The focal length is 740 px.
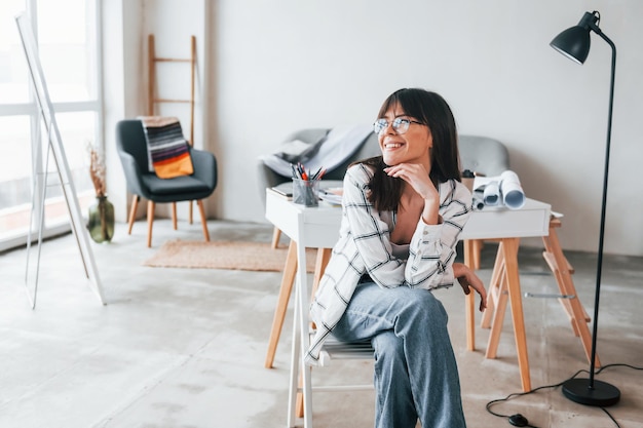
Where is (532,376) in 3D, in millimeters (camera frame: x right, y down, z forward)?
(892, 686, 3119)

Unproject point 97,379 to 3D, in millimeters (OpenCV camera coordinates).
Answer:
(-894, 659, 2939)

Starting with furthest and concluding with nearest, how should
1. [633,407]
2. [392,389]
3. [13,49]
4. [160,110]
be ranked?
[160,110], [13,49], [633,407], [392,389]

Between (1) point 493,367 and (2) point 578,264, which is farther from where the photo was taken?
(2) point 578,264

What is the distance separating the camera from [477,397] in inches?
113

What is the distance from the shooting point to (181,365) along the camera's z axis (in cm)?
312

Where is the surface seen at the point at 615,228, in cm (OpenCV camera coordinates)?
(216, 11, 543)

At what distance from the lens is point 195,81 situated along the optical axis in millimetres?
6004

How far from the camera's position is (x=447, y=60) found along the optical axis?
217 inches

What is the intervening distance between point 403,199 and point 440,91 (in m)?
3.52

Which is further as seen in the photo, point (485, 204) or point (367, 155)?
point (367, 155)

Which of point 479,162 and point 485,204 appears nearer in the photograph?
point 485,204

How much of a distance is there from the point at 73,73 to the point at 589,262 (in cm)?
405

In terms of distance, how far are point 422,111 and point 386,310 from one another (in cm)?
58

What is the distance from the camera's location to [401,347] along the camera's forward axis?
6.50 feet

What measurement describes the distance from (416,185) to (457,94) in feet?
12.0

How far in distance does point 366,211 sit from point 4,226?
3631mm

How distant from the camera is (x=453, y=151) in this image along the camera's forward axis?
2.21m

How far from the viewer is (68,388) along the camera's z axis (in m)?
2.85

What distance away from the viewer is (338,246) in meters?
2.24

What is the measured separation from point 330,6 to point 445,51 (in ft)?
3.15

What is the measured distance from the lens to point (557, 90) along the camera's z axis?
5363 millimetres

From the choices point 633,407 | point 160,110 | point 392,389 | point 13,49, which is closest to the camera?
point 392,389
